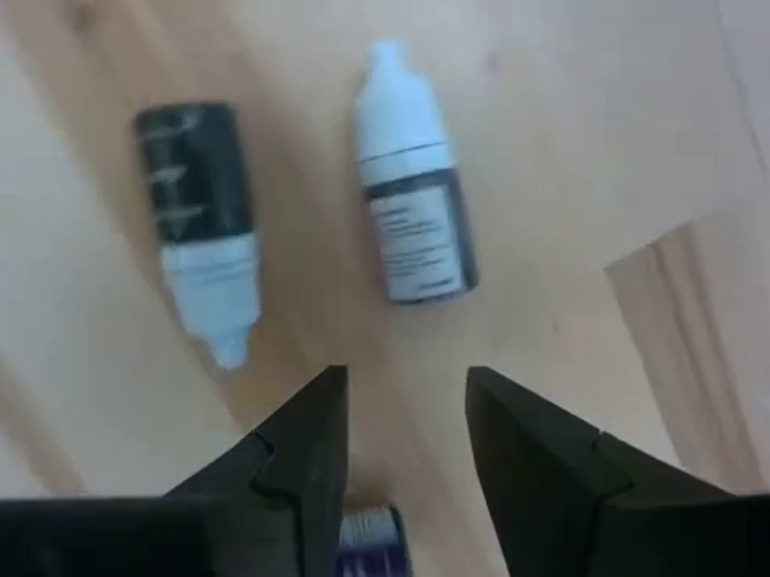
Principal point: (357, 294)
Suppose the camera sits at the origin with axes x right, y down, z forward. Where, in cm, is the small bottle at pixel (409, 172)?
0.9, -2.2, 9.4
